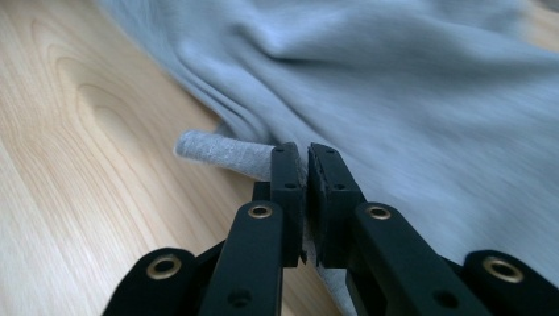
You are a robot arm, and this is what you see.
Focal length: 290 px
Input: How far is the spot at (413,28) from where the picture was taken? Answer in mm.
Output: 177 mm
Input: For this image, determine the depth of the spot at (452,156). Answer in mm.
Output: 161 mm
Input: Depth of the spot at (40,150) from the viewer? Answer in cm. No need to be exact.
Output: 15 cm
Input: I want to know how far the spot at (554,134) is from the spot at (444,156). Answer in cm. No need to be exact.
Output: 6 cm
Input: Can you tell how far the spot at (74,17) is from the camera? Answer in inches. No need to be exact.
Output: 8 in
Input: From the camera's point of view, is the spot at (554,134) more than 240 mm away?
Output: no
